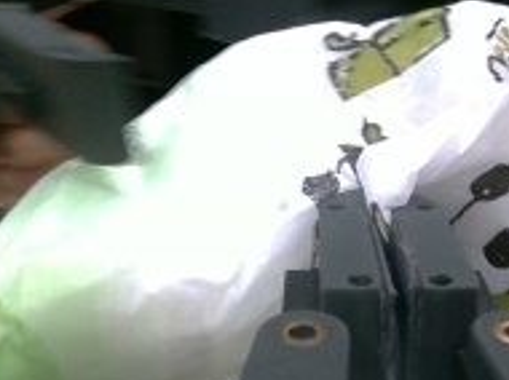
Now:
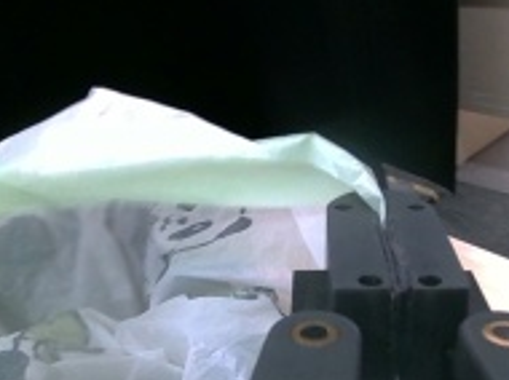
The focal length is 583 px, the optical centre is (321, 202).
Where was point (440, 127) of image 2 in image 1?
out of view
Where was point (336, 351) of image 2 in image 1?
on the gripper
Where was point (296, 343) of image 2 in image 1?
on the gripper
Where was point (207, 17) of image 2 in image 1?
out of view
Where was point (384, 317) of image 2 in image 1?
on the gripper
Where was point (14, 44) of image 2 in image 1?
out of view
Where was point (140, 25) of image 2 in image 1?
out of view
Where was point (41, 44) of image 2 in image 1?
out of view
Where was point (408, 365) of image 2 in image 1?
on the gripper
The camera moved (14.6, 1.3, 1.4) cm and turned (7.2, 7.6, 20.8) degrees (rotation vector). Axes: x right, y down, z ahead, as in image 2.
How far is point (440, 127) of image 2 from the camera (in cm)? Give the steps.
Same point in image 1: out of view, so can't triangulate
Depth by eye ≈ 155.6 cm
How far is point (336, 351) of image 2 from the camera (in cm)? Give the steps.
Same point in image 1: it moves with the camera, so can't triangulate
Depth by eye ≈ 6.8 cm
